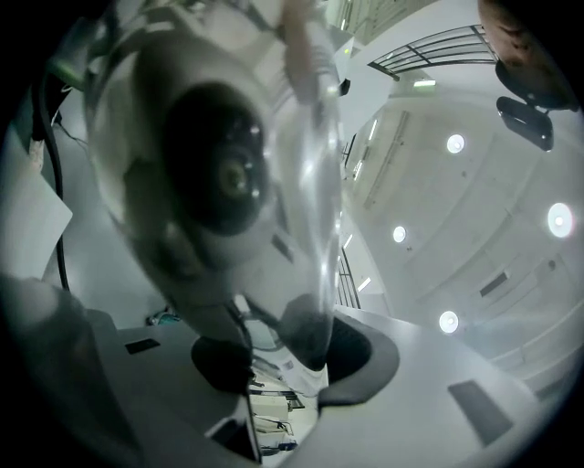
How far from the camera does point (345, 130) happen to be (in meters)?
3.84
